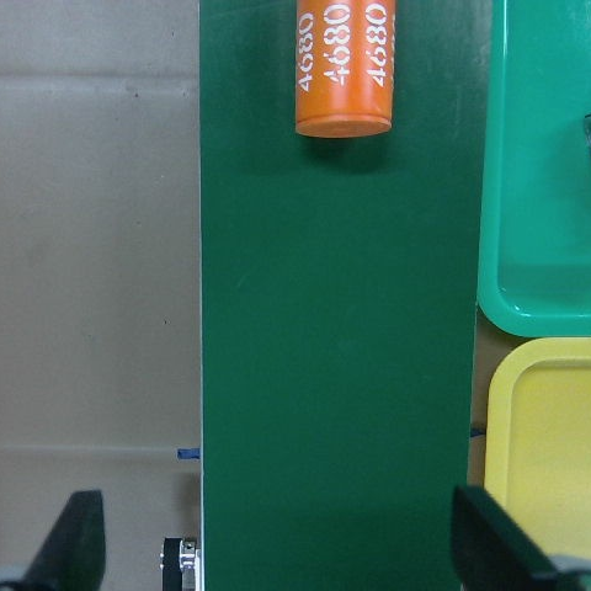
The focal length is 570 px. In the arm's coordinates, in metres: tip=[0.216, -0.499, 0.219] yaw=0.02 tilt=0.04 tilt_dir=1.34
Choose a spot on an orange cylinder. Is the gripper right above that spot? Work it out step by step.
Orange cylinder: pixel (344, 37)
Spot straight below the gripper: (253, 381)
Gap right in the image ≈ 0.041 m
Gap up in the image ≈ 0.165 m
Image right, in the arm's axes = (cos(yaw), sin(yaw)) = (cos(0.02), sin(0.02)) = (1.000, 0.020)
Image up, in the arm's axes = (-sin(yaw), cos(yaw)) = (-0.020, 1.000)
Move = gap right × image right + gap up × image up = 0.041 × (1.000, 0.020) + 0.165 × (-0.020, 1.000) = (0.038, 0.166) m
New position = tip + move = (0.216, -0.499) + (0.038, 0.166) = (0.254, -0.333) m
Length of the move = √(0.038² + 0.166²) = 0.170 m
Lined up (within 0.02 m)? 0.170 ≥ 0.02, so no
